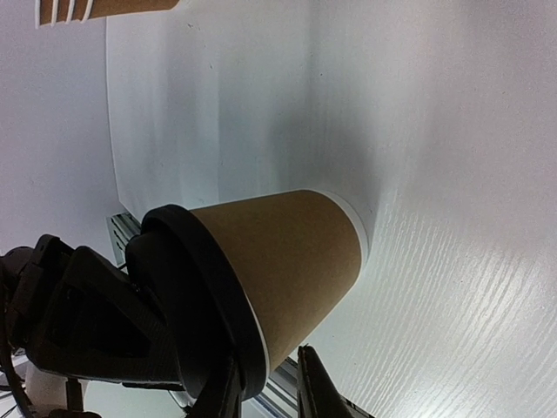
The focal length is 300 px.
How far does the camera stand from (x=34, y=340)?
100mm

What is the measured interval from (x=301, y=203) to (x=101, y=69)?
496mm

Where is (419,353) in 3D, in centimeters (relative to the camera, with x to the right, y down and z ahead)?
(8.5, 8.2, 14.4)

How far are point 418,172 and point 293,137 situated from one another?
0.251 feet

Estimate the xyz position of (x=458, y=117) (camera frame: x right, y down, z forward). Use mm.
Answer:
(76, -38, 102)

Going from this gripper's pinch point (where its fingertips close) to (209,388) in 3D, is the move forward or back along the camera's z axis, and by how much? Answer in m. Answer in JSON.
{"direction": "back", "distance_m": 0.025}

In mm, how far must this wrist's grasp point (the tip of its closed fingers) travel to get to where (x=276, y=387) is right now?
202

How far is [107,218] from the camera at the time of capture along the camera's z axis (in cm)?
54.3

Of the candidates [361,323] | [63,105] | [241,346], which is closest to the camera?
[241,346]

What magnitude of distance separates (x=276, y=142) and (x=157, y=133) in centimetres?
18.9

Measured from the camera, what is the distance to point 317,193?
15.4 cm

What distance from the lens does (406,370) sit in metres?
0.154

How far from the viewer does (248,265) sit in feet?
0.320

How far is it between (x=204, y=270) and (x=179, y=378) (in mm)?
41

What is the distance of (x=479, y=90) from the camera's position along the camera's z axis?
0.092 m

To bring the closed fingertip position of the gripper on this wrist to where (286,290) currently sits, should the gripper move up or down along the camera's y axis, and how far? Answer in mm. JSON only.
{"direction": "up", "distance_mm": 24}

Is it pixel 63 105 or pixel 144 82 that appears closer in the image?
pixel 144 82

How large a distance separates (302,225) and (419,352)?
0.107m

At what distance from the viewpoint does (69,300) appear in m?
0.115

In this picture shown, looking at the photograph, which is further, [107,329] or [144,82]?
[144,82]

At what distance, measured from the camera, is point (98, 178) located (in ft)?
1.655

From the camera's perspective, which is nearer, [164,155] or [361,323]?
[361,323]

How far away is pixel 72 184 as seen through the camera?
1.542ft

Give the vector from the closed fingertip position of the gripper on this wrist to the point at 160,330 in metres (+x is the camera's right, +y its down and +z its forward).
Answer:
(-0.043, -0.005, 0.012)

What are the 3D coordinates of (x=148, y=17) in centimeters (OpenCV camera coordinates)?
(-14.0, -21.6, 27.0)

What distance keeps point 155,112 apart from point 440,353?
33.8 centimetres

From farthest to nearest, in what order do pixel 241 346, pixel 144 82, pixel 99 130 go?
pixel 99 130 > pixel 144 82 > pixel 241 346
